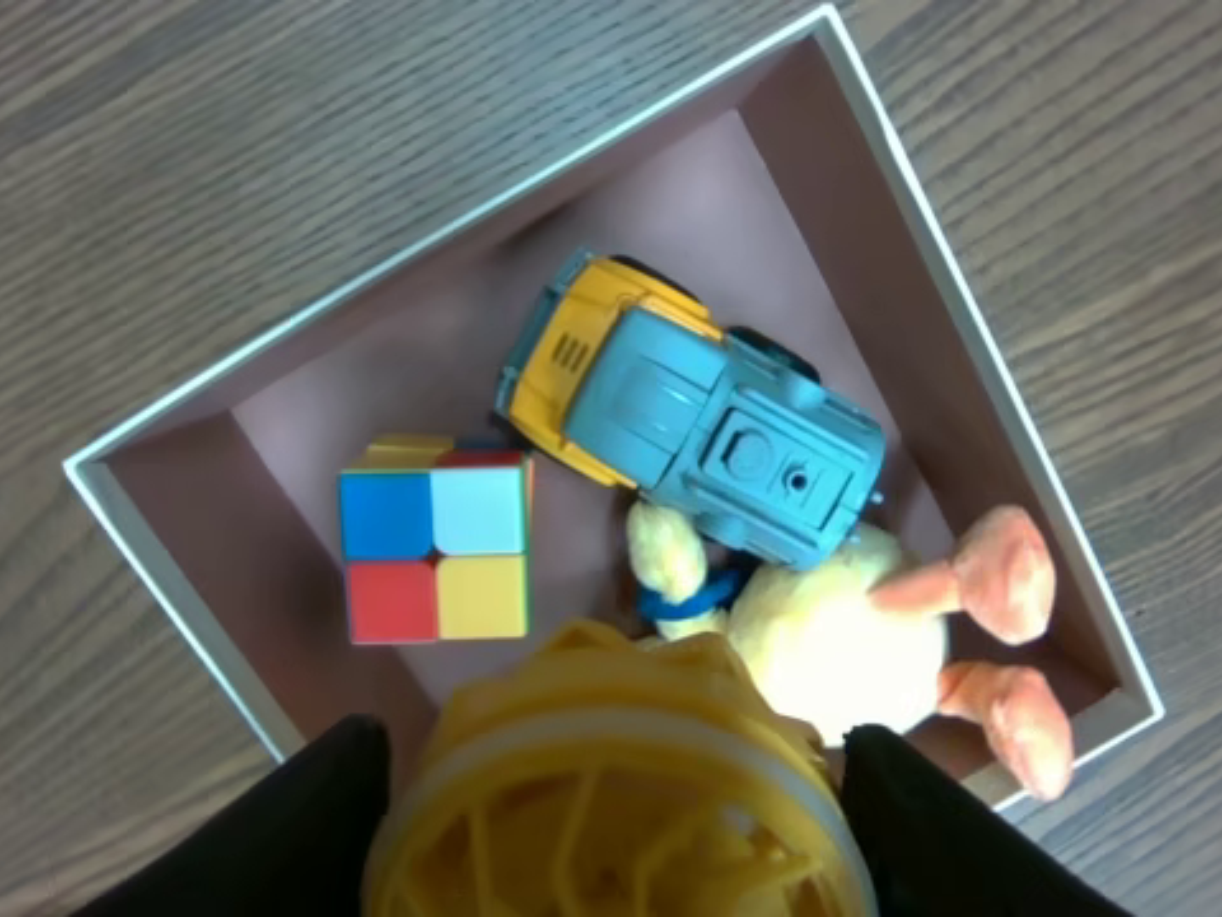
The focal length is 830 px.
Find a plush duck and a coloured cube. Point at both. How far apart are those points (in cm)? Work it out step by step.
Plush duck: at (833, 627), depth: about 22.0 cm
Coloured cube: at (431, 495), depth: about 22.1 cm
Gap in the image plane: about 11.3 cm
Depth gap = 22.1 - 22.0 = 0.1 cm
Distance = sqrt(gap in the image plane^2 + depth gap^2) = sqrt(11.3^2 + 0.1^2) = 11.3 cm
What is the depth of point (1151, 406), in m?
0.287
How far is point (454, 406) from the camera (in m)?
0.269
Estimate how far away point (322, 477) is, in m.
0.270
